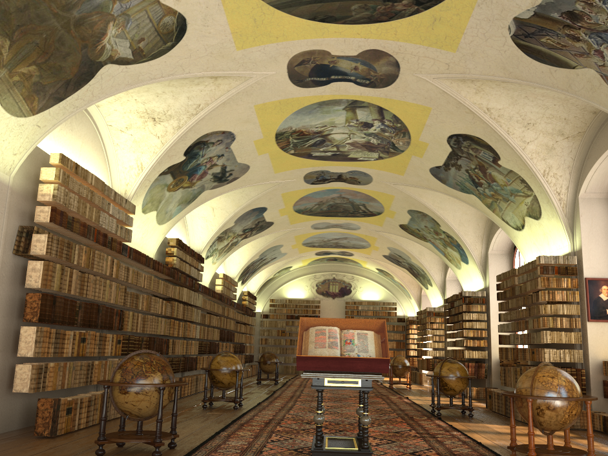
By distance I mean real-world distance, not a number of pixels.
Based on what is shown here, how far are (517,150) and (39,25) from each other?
33.2ft

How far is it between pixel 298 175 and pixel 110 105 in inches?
318

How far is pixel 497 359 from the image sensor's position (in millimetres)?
20335

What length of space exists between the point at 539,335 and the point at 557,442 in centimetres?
339

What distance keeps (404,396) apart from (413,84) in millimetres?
11073

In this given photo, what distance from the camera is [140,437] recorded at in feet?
26.3

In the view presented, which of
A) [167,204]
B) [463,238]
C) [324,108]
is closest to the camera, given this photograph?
[324,108]

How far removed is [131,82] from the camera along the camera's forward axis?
1073 centimetres

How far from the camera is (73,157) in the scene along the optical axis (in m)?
12.1

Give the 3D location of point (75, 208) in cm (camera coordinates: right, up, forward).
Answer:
(-424, 36, 1070)

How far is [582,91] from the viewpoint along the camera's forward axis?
33.1ft

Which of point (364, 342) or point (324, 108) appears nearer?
point (364, 342)

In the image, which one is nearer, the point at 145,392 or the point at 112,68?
the point at 145,392

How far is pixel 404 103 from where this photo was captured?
13687 millimetres

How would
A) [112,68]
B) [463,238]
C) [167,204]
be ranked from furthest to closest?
[463,238] > [167,204] > [112,68]

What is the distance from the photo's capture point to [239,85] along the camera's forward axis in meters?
12.6

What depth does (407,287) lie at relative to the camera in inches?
1438

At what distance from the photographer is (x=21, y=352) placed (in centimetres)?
943

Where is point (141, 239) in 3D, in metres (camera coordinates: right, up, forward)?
(-4.50, -0.31, 15.90)

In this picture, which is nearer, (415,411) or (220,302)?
(415,411)

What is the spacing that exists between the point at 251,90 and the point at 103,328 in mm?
6087

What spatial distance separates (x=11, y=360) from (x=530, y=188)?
39.2ft

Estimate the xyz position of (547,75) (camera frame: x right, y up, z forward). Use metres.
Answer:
(4.41, 2.76, 10.34)
